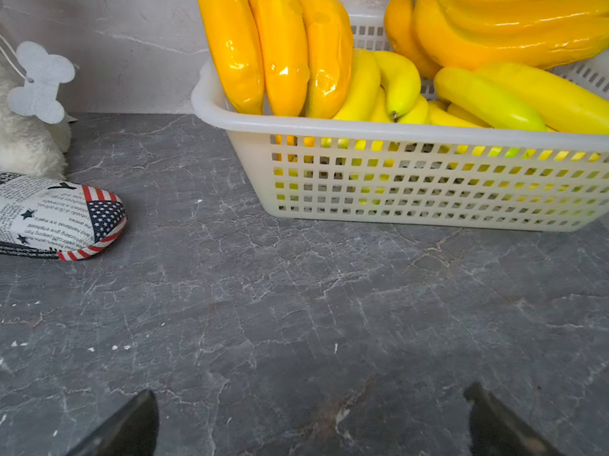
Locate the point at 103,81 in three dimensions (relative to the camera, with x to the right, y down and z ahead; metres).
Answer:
(-0.253, -0.173, 0.410)

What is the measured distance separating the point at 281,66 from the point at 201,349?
17.3 centimetres

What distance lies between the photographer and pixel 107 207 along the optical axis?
0.794 feet

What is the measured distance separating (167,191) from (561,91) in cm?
33.3

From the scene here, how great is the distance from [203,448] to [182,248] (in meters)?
0.133

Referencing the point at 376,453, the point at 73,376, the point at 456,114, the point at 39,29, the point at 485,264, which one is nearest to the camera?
the point at 376,453

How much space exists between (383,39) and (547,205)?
26.0 cm

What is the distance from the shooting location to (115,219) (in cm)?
24.3

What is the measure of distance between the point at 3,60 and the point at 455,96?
0.366m

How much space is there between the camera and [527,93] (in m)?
0.239

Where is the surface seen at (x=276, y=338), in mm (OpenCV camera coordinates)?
(-17, 65, 201)

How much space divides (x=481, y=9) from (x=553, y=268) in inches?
9.13

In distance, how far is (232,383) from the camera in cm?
18.4

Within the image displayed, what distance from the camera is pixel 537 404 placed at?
174 mm

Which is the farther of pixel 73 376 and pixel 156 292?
pixel 156 292

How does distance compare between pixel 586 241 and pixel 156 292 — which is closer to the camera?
pixel 156 292

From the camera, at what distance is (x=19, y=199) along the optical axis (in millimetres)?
231

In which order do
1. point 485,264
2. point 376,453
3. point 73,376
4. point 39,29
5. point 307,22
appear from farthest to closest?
1. point 39,29
2. point 485,264
3. point 307,22
4. point 73,376
5. point 376,453

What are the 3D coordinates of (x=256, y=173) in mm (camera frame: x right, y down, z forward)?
(-33, -36, 222)

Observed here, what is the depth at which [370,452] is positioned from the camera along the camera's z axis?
16.0 cm

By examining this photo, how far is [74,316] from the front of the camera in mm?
212

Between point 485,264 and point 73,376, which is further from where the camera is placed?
point 485,264

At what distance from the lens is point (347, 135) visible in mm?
177
